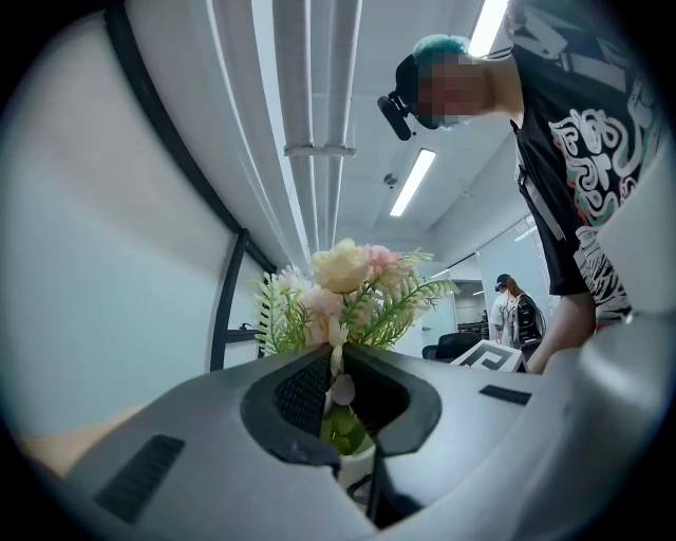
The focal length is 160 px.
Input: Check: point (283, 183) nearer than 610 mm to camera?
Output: no
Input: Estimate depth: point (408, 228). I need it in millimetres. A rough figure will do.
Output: Estimated at 3843 mm.
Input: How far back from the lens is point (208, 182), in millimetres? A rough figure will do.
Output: Roughly 761 mm from the viewpoint.
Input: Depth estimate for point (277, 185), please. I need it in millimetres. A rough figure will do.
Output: About 1109 mm from the camera.
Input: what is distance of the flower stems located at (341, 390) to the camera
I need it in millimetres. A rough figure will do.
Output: About 90 mm from the camera.
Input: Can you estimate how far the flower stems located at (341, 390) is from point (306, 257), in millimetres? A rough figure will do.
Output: That's roughly 2361 mm.
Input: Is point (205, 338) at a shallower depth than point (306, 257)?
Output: yes
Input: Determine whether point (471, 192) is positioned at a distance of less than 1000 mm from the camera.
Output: no
